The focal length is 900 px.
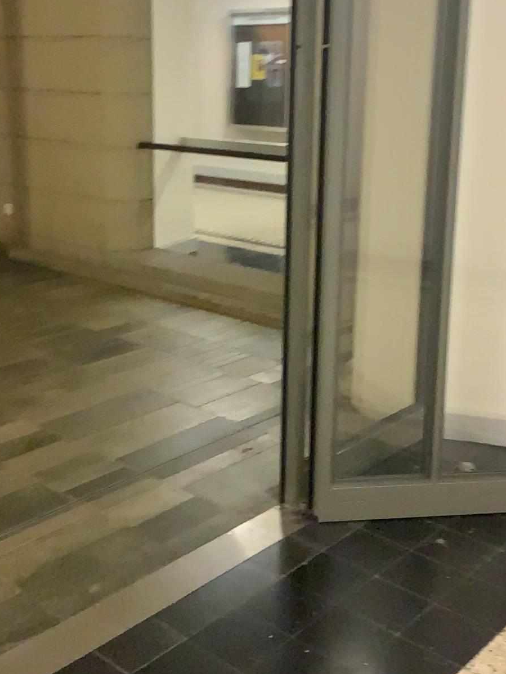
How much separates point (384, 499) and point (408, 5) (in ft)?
6.26

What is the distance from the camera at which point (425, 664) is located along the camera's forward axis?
2.39 metres

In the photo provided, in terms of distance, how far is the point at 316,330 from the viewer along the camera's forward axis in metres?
2.88

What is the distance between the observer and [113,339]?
16.2 ft

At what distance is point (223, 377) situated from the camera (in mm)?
4425

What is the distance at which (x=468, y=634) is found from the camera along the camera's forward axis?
2.51 meters

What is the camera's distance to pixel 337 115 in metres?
2.69

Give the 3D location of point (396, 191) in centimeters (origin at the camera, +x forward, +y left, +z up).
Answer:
(366, -59, 60)

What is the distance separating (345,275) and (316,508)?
78cm

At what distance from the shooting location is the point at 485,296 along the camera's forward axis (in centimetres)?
360

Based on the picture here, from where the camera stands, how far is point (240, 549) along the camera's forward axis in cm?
289

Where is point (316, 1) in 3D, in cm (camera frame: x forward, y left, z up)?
(256, -19, 98)

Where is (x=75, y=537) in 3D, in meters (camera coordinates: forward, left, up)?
(2.95, 0.57, -0.64)

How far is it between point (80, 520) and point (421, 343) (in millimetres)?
1528

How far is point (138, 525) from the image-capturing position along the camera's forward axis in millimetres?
3033
